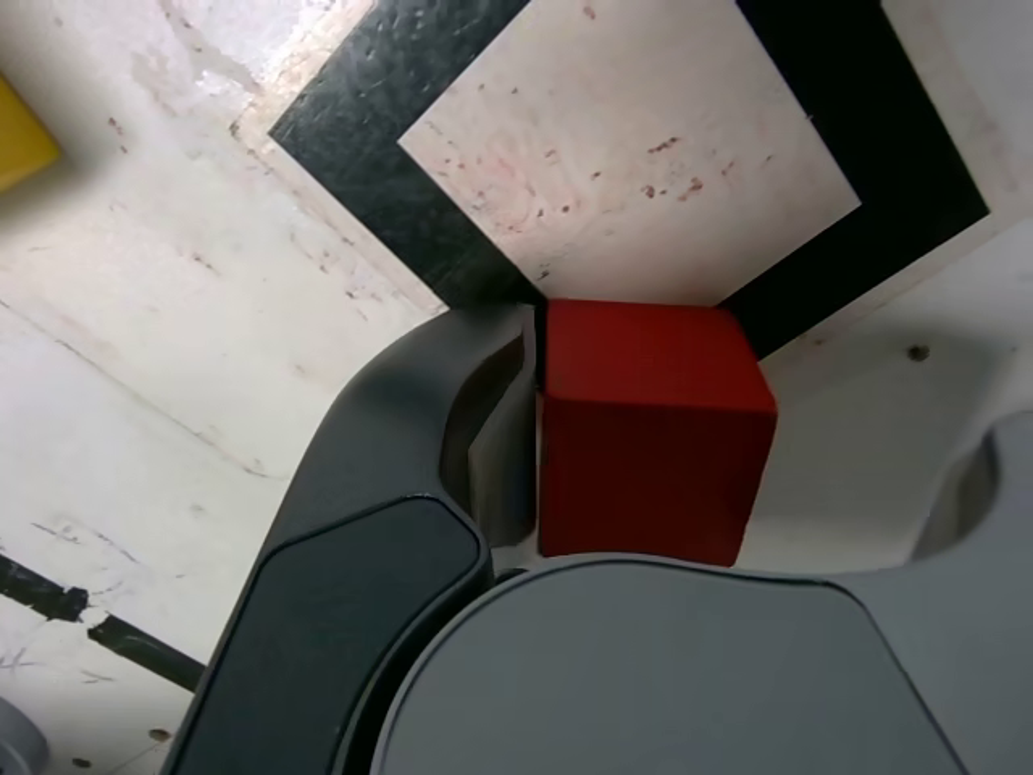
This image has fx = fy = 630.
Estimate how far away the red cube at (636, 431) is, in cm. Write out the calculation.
Actual size: about 4.0 cm
Endpoints: (541, 427), (772, 439)
Size in the image = sqrt((772 - 541)^2 + (439 - 427)^2) = 231 px
Depth = focal length * actual size / size in the image = 630 * 4.0 / 231 = 10.9 cm
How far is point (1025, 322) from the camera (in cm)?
13.7
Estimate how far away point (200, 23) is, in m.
0.114
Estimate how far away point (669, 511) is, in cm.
11.8
